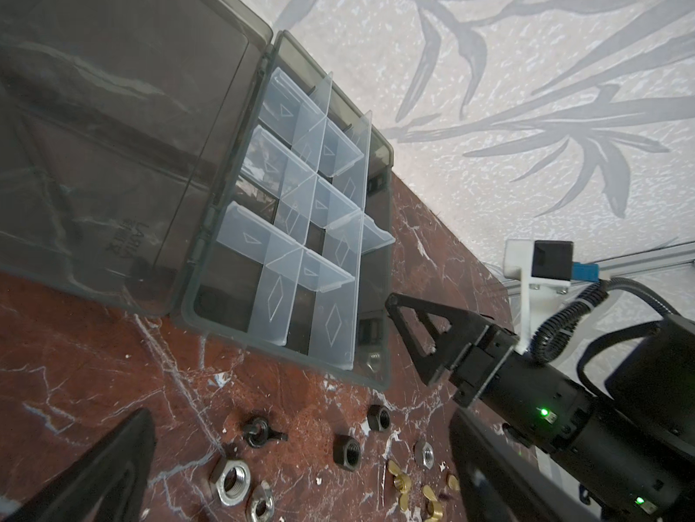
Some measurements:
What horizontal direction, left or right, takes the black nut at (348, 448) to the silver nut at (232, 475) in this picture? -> left
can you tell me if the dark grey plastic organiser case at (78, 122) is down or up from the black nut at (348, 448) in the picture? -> up
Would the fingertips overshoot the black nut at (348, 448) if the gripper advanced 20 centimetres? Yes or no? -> yes
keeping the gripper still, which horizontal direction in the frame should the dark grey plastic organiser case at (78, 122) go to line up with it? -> right
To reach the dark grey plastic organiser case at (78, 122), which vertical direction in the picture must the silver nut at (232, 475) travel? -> up
